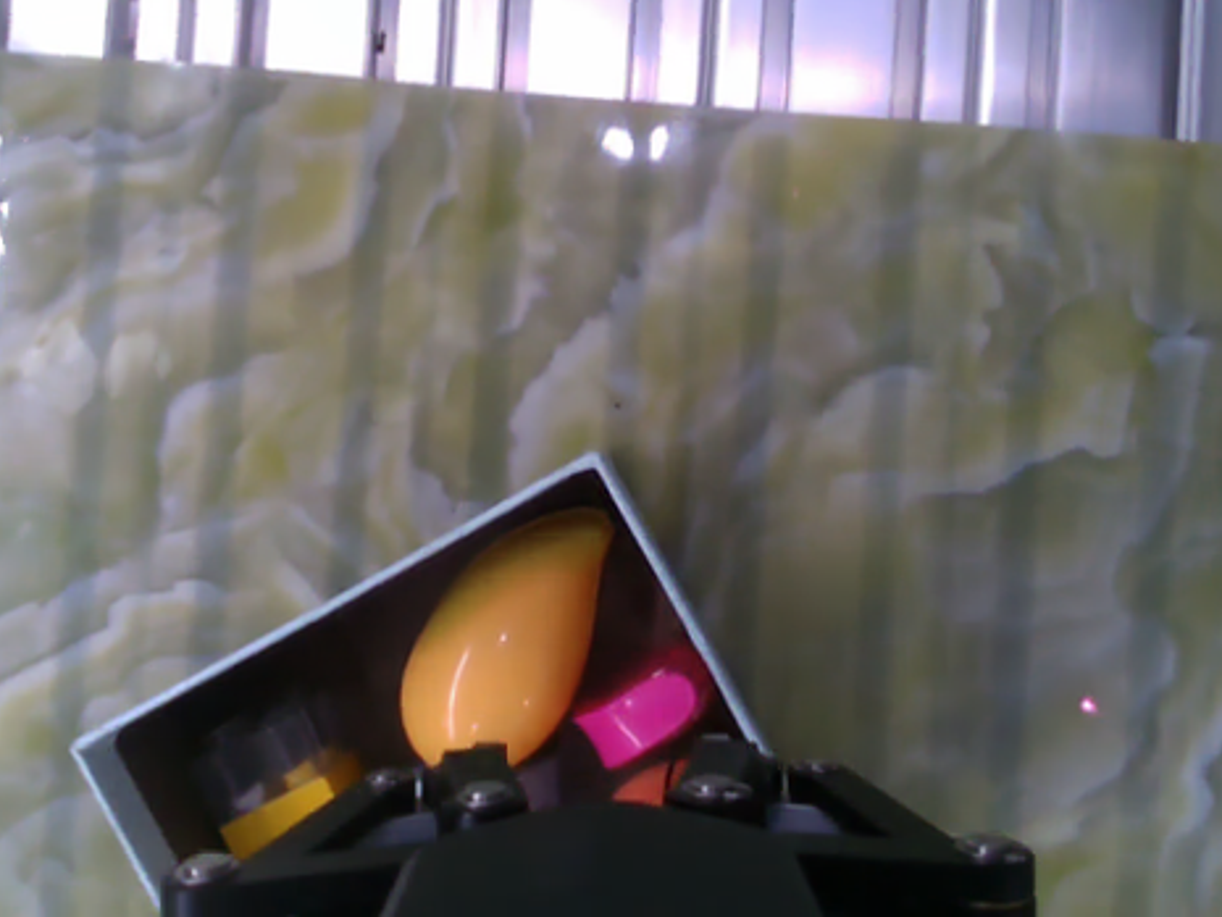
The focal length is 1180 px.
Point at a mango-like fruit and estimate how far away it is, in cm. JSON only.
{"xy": [497, 658], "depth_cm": 31.9}
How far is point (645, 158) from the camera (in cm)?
35.6
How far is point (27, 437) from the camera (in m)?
0.358
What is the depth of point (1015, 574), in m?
0.351
